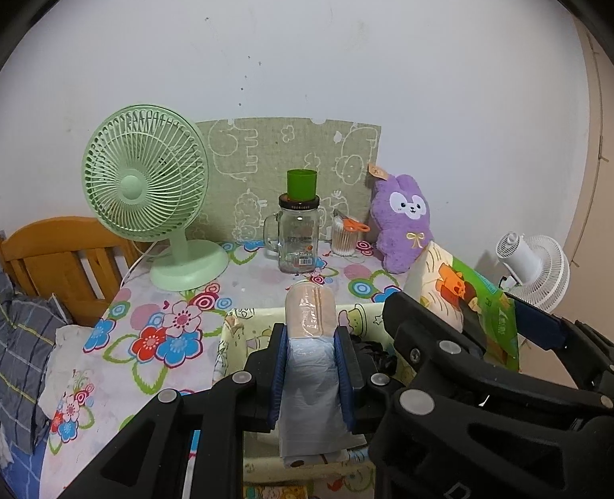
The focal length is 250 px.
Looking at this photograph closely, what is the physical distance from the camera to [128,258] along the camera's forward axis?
508 mm

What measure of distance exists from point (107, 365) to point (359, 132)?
2.066 ft

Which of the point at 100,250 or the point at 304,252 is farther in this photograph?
the point at 100,250

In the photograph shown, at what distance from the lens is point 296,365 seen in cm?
9.3

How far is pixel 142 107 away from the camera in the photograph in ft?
0.738

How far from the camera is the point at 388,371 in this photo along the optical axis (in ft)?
0.687

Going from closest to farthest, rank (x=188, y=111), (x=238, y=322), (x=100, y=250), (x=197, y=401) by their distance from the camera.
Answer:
(x=197, y=401) < (x=238, y=322) < (x=188, y=111) < (x=100, y=250)

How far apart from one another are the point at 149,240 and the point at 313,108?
399 mm

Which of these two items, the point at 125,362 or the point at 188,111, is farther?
the point at 188,111

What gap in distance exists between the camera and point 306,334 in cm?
10.4

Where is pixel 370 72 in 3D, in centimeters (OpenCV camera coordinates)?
(13.3, -38.4, 41.5)

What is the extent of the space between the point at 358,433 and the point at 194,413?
0.051 m

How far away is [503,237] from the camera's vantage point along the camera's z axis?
1.825 ft

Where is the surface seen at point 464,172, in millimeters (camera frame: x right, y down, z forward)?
(421, -216, 543)

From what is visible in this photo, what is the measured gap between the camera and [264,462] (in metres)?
0.109

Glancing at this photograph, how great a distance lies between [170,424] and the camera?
47 mm

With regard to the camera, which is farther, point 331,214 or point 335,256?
point 331,214

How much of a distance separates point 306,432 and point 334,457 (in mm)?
19

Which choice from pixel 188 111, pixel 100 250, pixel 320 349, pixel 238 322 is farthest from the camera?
pixel 100 250

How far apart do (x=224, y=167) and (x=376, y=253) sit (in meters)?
0.385

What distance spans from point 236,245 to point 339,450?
1.682 feet

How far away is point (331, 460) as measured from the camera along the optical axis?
7.5cm

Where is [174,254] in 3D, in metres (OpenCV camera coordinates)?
(-0.260, 0.006, 0.434)
